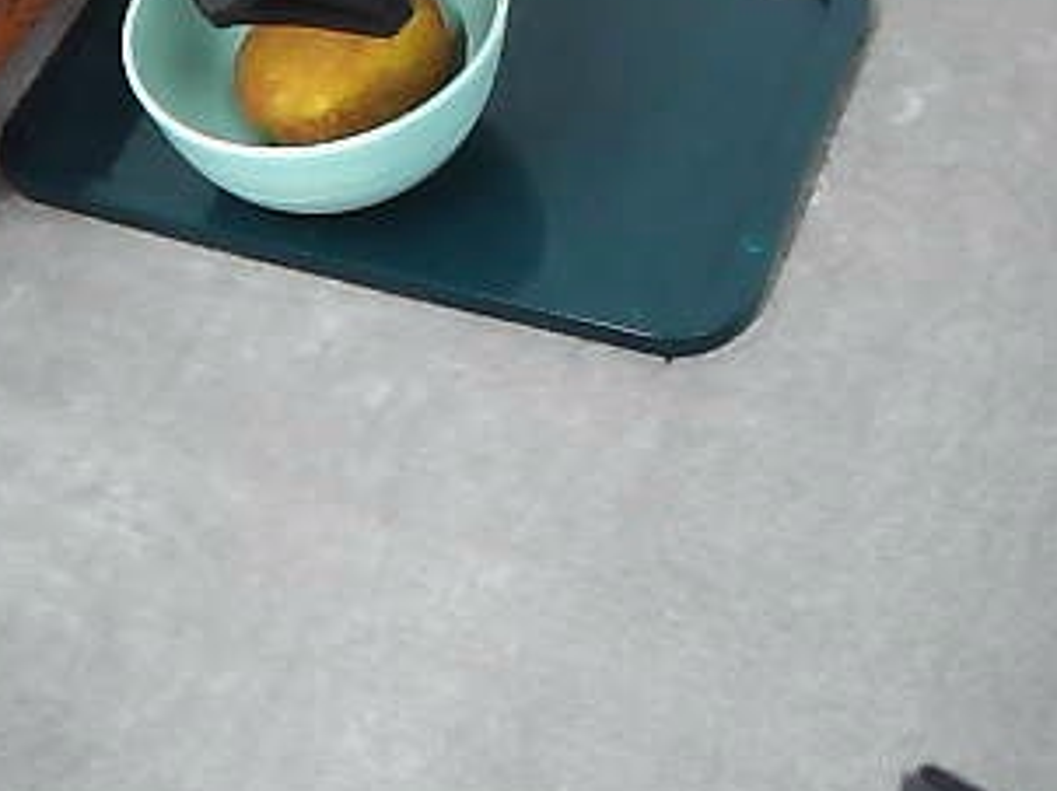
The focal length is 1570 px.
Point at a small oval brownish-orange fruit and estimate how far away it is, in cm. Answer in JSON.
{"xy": [306, 82], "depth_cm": 48.6}
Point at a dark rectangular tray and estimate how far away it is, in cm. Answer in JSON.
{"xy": [624, 194], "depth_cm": 49.2}
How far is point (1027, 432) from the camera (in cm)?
42.7
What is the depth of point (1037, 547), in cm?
40.9
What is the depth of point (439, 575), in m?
0.437
